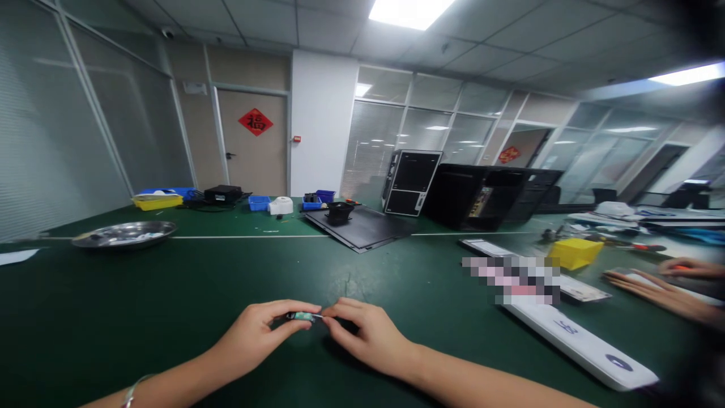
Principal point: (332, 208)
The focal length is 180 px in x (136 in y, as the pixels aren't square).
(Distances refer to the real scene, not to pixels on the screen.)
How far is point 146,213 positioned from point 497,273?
1251 mm

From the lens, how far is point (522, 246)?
702mm

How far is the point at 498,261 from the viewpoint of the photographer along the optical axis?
0.452m

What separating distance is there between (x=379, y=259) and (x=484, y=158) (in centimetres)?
409.2

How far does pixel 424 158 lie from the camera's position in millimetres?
783

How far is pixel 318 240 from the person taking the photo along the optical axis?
0.591 meters

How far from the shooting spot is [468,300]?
350 millimetres

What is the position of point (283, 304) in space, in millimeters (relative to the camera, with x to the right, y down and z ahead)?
(-66, 174, 242)

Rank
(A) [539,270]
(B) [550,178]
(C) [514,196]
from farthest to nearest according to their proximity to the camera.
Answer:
(B) [550,178], (C) [514,196], (A) [539,270]

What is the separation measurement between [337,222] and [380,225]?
0.192 meters

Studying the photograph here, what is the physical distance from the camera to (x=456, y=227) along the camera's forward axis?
2.559 feet

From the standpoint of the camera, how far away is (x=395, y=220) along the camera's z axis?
33.52 inches

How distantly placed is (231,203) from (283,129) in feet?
7.569

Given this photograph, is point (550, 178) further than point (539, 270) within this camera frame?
Yes

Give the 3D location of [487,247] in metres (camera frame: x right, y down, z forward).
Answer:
(0.515, 0.172, 0.590)

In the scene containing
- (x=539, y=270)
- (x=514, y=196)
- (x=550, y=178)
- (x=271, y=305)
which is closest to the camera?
(x=271, y=305)

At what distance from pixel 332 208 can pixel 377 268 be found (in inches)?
14.49

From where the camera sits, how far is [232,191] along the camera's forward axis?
97.0cm

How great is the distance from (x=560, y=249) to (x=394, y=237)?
46.4 centimetres

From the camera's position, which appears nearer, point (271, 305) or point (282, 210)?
point (271, 305)

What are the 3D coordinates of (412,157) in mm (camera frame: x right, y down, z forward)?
(357, -301, 793)

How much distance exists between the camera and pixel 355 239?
601 mm
